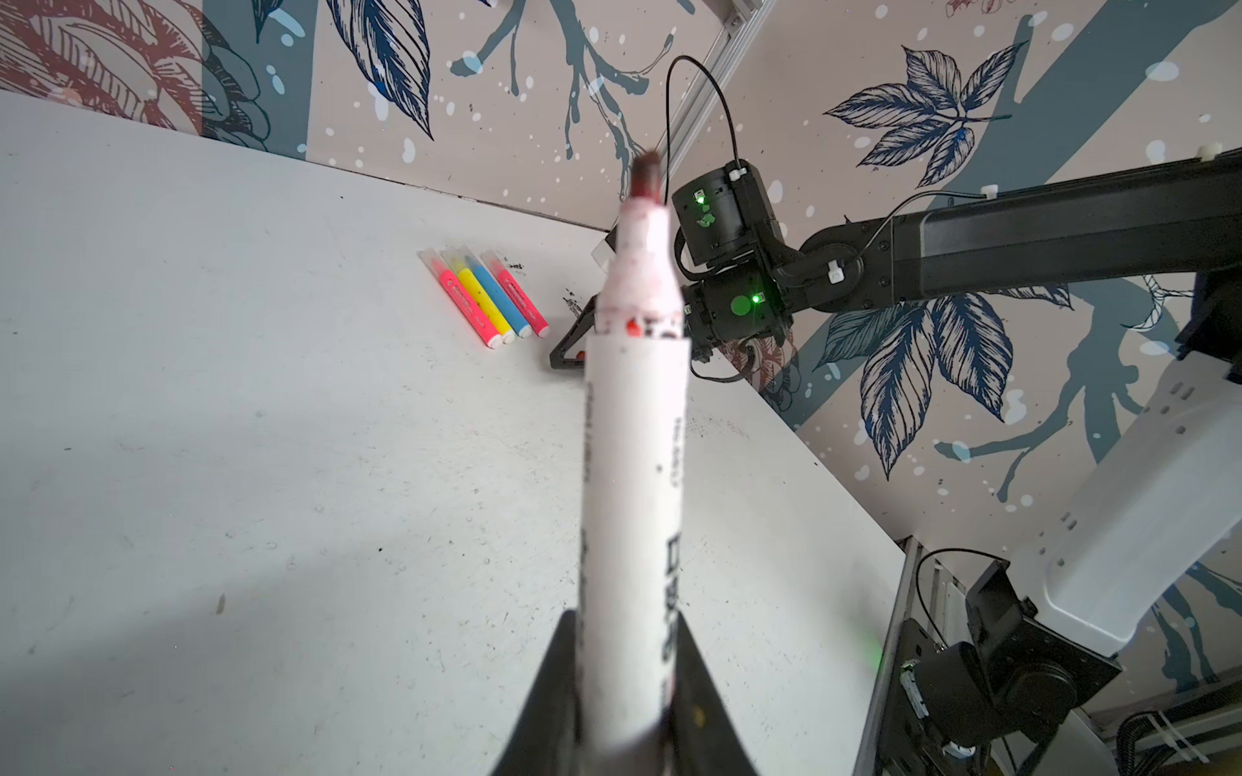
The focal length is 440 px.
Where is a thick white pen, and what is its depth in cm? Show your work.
Pixel: (636, 346)
Endpoints: (584, 463), (682, 466)
Apparent size = sqrt((682 - 584)**2 + (466 - 463)**2) = 98 px
Physical size ~ 1.3 cm
Depth = focal length * physical size / apparent size = 440 * 1.3 / 98 = 5.8 cm
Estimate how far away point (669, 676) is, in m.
0.06
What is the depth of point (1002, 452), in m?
0.58
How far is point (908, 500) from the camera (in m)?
0.66
